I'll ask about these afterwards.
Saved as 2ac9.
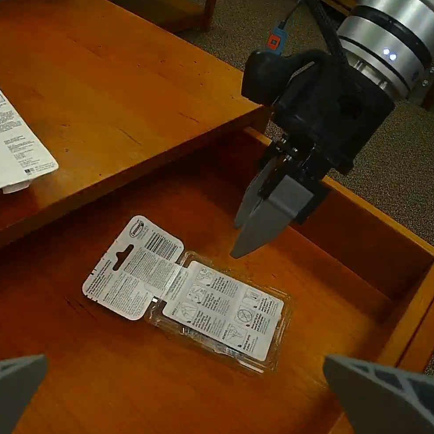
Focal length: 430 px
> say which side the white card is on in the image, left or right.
left
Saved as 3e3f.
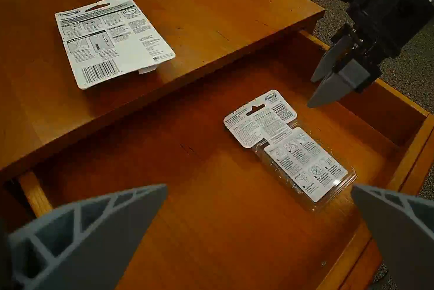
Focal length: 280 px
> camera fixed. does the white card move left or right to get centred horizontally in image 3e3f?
left
